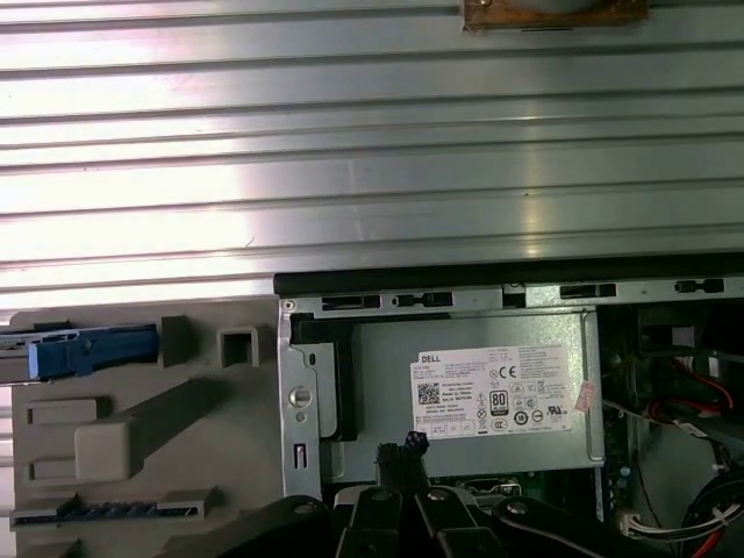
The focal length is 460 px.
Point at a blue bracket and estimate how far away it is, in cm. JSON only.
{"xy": [61, 353], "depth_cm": 22.4}
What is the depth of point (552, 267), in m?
0.213
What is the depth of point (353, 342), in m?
0.219
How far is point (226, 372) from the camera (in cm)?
37.0
